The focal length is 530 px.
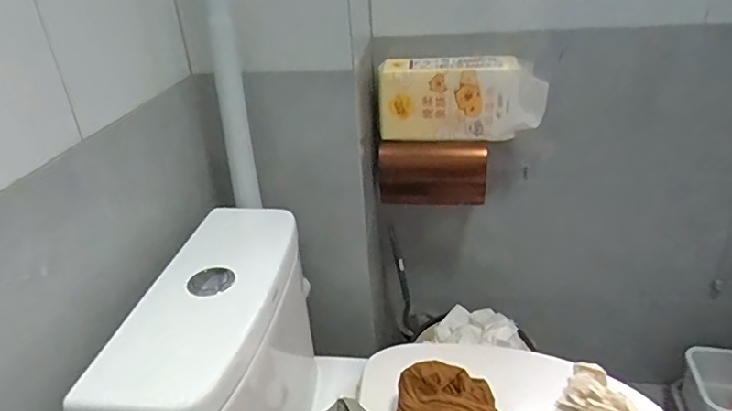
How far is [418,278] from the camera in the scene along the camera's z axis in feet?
4.70

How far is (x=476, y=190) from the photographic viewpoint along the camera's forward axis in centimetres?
102.8

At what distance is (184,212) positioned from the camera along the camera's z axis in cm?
82.3

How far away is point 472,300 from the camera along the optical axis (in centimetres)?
145.4

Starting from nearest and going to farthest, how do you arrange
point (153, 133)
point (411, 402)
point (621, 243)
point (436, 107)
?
point (411, 402)
point (153, 133)
point (436, 107)
point (621, 243)

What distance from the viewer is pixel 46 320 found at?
0.57m

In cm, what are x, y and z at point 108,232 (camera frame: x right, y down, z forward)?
(-32.2, 3.3, 66.3)

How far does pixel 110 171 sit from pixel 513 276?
1070mm

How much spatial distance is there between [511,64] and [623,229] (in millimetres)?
603

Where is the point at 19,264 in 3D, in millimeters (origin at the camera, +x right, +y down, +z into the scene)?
(-356, 61, 545)

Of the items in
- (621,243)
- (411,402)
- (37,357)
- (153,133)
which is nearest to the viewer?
(37,357)

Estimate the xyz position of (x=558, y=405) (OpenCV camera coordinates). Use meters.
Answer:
(0.274, 0.286, 0.741)

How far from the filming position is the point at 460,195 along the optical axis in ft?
3.43

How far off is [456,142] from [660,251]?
2.168 ft

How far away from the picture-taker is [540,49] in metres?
1.02

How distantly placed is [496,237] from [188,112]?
2.713 feet

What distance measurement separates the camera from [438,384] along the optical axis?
2.296 feet

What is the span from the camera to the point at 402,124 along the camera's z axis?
3.237 ft

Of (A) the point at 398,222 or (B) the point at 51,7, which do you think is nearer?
(B) the point at 51,7

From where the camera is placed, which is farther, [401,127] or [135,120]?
[401,127]

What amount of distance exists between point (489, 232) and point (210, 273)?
0.85 m

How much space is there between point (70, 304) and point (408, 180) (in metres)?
0.65

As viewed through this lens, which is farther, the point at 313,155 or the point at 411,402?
the point at 313,155
